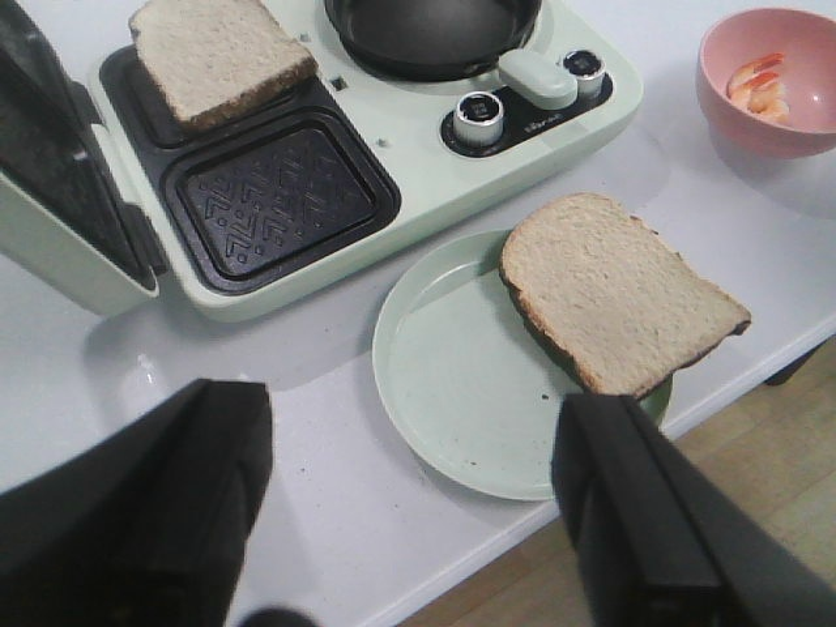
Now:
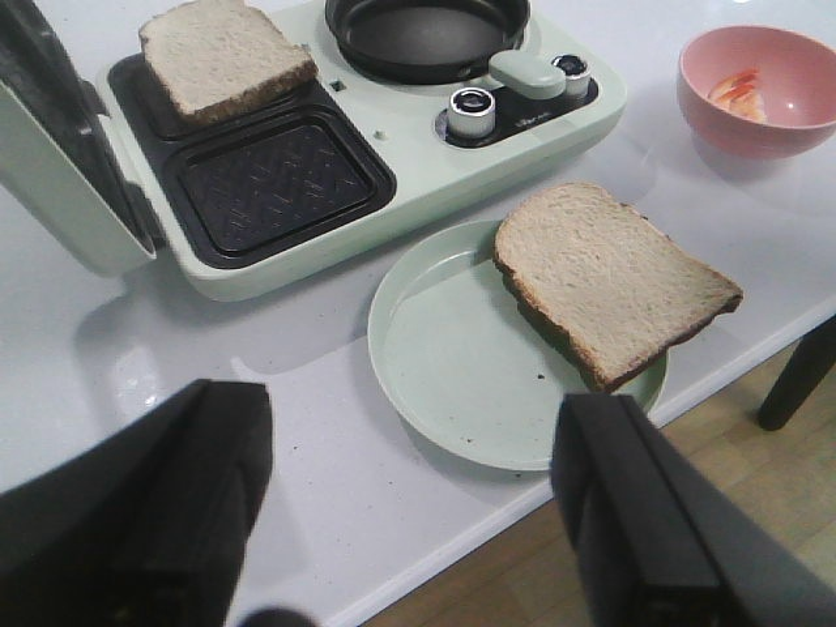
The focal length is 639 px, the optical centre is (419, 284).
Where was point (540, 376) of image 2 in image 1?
[544, 397]
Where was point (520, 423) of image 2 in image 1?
[524, 447]
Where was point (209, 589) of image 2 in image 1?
on the gripper
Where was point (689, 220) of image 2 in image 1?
[701, 224]
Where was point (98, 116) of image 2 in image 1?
[92, 127]
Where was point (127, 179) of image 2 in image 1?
[125, 201]
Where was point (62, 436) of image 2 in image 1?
hidden
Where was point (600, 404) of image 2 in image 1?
on the gripper
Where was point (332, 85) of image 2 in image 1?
[333, 82]
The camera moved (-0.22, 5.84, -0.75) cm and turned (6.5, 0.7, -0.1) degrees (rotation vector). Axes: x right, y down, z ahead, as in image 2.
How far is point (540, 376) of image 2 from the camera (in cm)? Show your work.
Match in image 1: (544, 397)
Lens distortion: small
Without the rotation = (544, 397) rotated by (-6.5, -0.7, 0.1) degrees = (539, 473)
Shift in y = 473 - 376 = 97 px
Pixels from centre = 473 - 284 = 189 px
Depth = (focal length × move down - pixels from centre × move ahead) / shift = (639 × 5.84 - 189 × (-0.75)) / 97 = (3731.76 - (-141.75)) / 97 = 3873.51 / 97 = 39.9 cm
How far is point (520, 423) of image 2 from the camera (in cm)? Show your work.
Match in image 1: (524, 447)
Lens distortion: small
Without the rotation = (524, 447) rotated by (-6.5, -0.7, 0.1) degrees = (519, 527)
Shift in y = 527 - 423 = 104 px
Pixels from centre = 527 - 284 = 243 px
Depth = (focal length × move down - pixels from centre × move ahead) / shift = (639 × 5.84 - 243 × (-0.75)) / 104 = (3731.76 - (-182.25)) / 104 = 3914.01 / 104 = 37.6 cm
